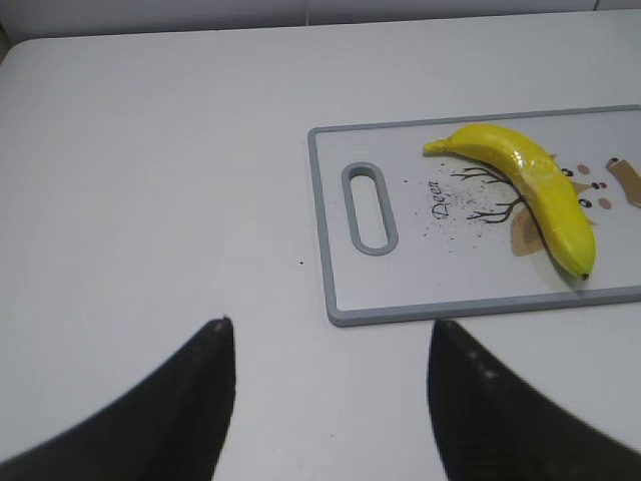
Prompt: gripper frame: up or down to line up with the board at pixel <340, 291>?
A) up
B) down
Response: B

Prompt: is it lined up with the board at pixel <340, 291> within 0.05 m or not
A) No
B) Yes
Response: A

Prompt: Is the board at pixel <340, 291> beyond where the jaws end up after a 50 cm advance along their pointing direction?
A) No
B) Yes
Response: A

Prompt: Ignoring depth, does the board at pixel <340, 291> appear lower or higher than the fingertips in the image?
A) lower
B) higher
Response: B

